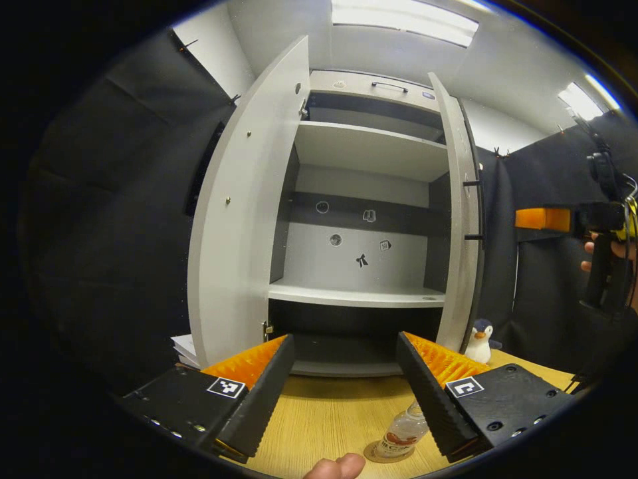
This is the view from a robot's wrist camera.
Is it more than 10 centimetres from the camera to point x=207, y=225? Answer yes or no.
yes
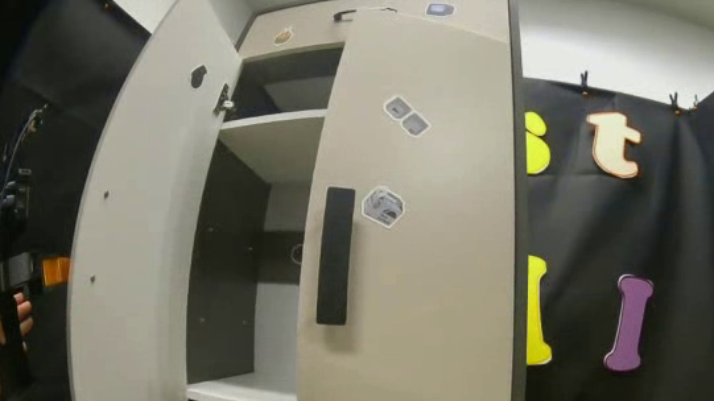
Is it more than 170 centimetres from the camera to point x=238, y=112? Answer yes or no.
no
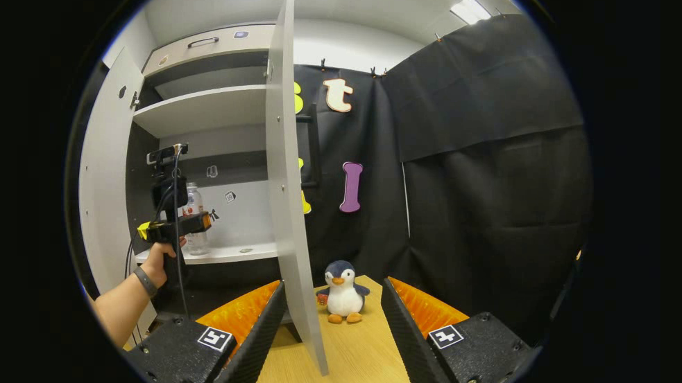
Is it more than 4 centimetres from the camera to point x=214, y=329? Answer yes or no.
yes
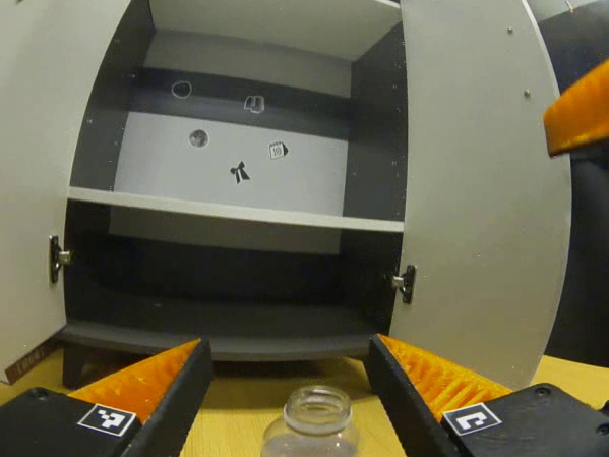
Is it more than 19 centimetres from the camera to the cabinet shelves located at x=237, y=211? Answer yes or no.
yes
